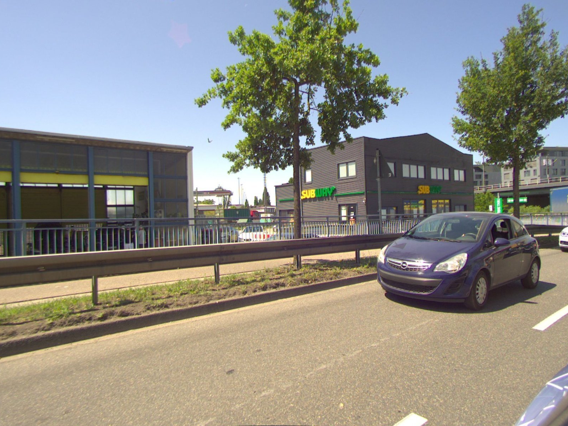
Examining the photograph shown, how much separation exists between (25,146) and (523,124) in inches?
834

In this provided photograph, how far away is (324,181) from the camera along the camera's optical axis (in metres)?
28.8

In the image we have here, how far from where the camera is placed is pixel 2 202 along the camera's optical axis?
23.7 meters

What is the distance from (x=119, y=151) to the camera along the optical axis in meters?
19.0

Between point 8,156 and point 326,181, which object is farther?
point 326,181

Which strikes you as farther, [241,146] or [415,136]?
[415,136]

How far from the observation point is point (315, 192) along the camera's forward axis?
29.4 metres

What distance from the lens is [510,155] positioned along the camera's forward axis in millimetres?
15829

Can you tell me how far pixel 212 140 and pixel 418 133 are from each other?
56.5 feet

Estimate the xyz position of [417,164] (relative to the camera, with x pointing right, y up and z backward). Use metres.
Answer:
(11.34, 3.93, -30.25)

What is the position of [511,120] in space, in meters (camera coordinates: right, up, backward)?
(8.74, 3.42, -13.73)

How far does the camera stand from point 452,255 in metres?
5.43

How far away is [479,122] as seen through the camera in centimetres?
1429

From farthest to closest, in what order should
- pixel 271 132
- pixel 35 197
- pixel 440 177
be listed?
pixel 440 177 > pixel 35 197 > pixel 271 132

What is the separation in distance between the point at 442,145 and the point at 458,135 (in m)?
16.9

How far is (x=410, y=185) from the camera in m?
29.2

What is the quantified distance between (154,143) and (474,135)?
1568 centimetres

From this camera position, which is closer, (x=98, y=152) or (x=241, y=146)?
(x=241, y=146)

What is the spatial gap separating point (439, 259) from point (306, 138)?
474 cm

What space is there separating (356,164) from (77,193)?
21285 mm

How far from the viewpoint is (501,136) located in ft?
47.3

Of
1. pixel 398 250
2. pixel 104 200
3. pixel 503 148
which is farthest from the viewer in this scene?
pixel 104 200

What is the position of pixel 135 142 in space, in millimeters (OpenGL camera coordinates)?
(-7998, 3623, -18718)
